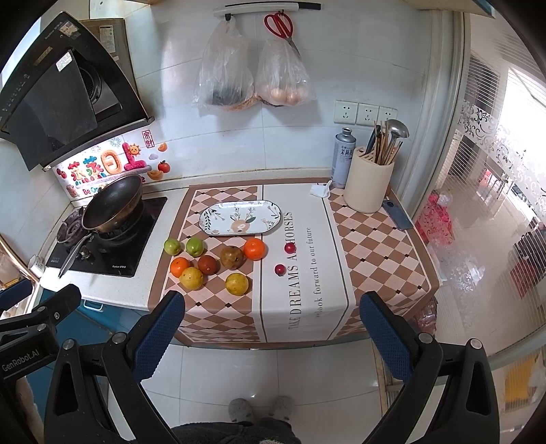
Is the cream utensil holder or the oval patterned plate the nearer one?
A. the cream utensil holder
B. the oval patterned plate
-> A
I want to know how far the spray can at [345, 142] is from the oval patterned plate at [241, 218].
A. 6 in
B. 3 in
C. 18 in
D. 10 in
-> C
wondering how long the oval patterned plate is
A. 11 in
B. 5 in
-> A
If I'm looking through this camera, how far away is the spray can?
A. 26 in
B. 58 in
-> A
